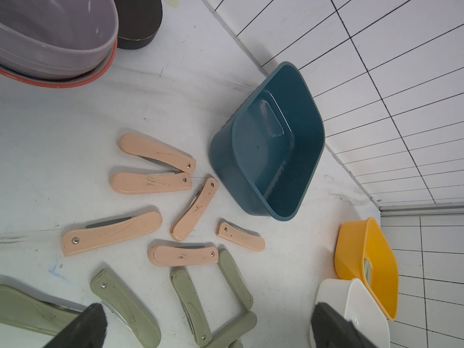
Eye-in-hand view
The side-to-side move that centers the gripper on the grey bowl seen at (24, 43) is 10.9 cm to the left.
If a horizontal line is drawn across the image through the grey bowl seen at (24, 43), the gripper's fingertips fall below it.
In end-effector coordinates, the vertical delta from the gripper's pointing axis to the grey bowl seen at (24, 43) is 10.5 cm up.
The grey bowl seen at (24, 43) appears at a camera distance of 13.0 cm.
